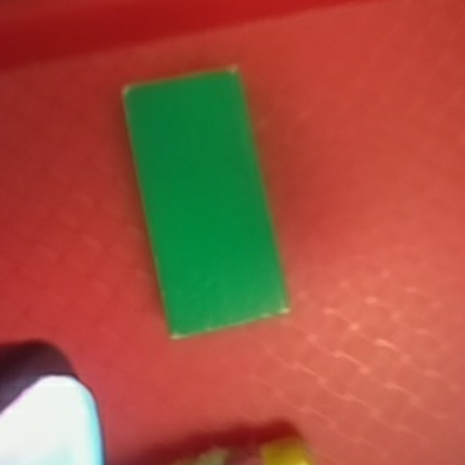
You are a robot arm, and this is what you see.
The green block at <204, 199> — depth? 133 millimeters
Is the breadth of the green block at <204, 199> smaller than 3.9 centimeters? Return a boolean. True
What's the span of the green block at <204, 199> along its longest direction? 61 millimeters
